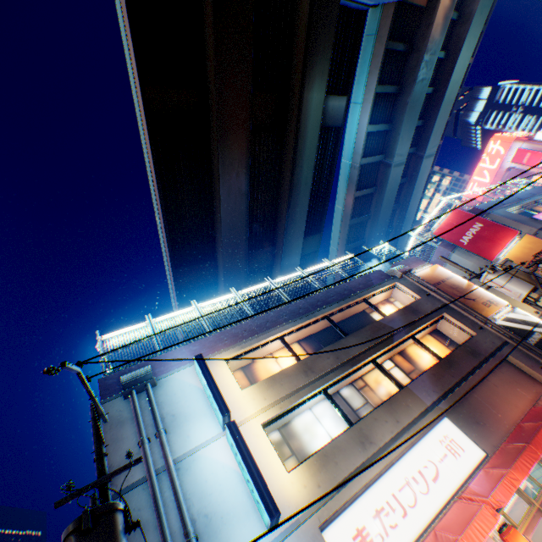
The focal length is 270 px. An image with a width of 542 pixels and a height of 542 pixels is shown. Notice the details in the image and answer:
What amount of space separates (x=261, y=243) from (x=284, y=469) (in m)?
22.2

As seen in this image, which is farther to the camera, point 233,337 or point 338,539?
point 233,337

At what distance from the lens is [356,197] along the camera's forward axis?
31094 mm

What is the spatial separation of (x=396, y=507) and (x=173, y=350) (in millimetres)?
9090

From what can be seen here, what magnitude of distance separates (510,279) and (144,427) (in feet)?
48.6

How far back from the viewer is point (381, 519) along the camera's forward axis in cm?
745

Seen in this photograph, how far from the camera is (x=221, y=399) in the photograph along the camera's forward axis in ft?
28.6

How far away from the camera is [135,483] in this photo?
755 cm

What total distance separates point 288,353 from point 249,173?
1492cm

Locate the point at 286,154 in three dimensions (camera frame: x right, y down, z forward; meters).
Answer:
(1.37, -10.15, 23.62)

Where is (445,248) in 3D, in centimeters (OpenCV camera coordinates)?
(1288, -166, 2006)

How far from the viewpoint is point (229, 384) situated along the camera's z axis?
10.2 metres

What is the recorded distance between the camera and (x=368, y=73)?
955 inches

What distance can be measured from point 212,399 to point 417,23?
32.3 meters

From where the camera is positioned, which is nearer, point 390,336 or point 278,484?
point 278,484

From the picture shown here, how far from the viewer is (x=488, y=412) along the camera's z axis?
10.3 m

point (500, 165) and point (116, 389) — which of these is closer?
point (116, 389)

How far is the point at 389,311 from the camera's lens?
51.3 feet

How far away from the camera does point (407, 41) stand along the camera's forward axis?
23656 millimetres

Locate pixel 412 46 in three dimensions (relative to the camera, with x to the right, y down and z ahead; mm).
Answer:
(12301, -19614, 23641)

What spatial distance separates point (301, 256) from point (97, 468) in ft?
95.3

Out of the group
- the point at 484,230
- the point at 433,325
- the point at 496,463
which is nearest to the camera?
the point at 496,463

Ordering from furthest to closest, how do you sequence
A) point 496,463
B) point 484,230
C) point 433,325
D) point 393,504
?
point 484,230 → point 433,325 → point 496,463 → point 393,504
